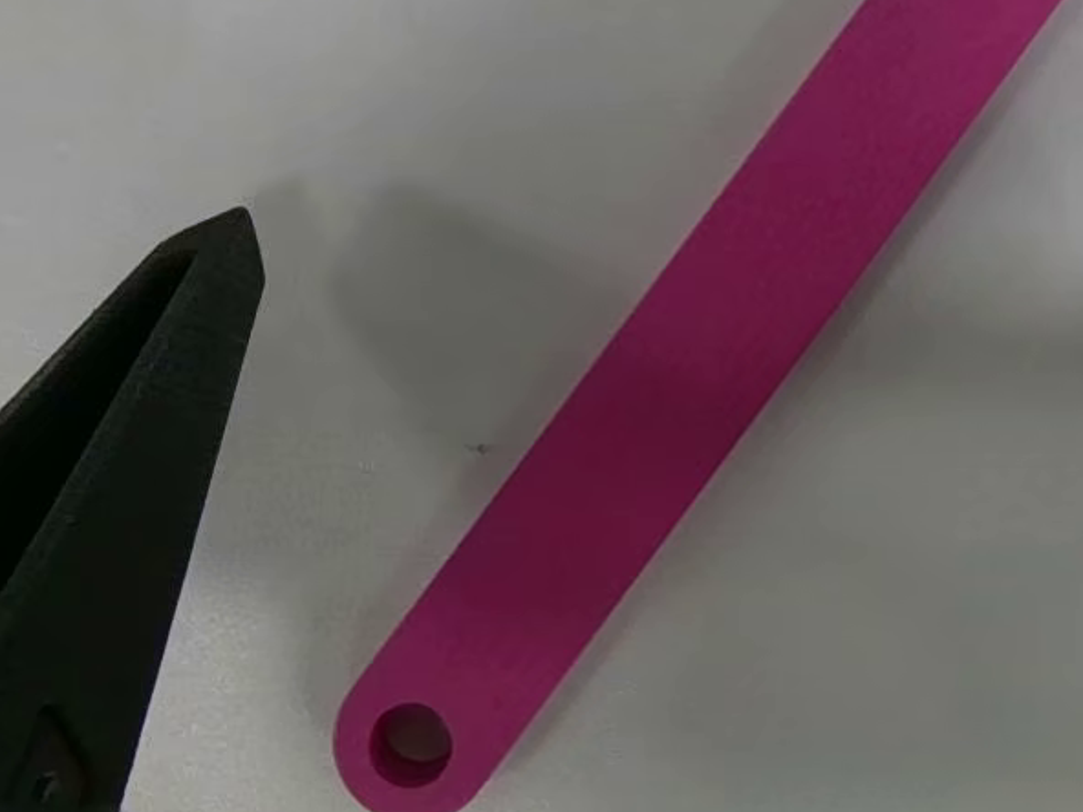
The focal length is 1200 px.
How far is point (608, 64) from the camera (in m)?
0.140
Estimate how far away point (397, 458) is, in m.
0.137
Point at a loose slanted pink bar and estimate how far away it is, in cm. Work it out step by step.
Position in the image: (718, 341)
Edge pixels: (646, 292), (778, 390)
Apparent span = sqrt((778 - 646)**2 + (390 - 292)**2) = 164 px
Physical span ~ 1.8 cm
Distance = focal length * physical span / apparent span = 1200 * 1.8 / 164 = 13.2 cm
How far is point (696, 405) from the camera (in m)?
0.129
